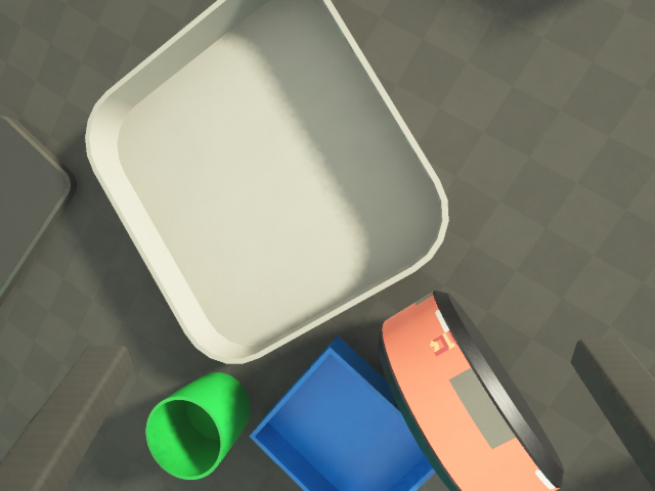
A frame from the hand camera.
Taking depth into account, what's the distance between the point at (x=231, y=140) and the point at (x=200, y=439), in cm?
17.2 cm
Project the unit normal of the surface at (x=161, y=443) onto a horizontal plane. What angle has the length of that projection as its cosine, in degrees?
2 degrees
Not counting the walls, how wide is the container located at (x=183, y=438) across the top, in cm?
4.0 cm
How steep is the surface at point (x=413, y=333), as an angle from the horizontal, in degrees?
60 degrees
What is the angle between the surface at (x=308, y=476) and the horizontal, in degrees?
90 degrees
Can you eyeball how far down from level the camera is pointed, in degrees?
76 degrees
